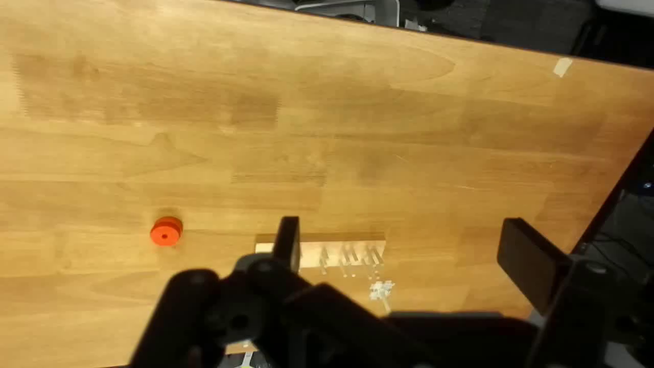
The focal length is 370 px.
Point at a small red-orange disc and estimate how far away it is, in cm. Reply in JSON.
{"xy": [166, 229], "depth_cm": 49.8}
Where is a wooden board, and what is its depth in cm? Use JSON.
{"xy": [228, 115], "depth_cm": 45.6}
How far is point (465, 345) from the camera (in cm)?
8.6
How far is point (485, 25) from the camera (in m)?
1.399
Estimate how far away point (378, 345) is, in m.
0.075
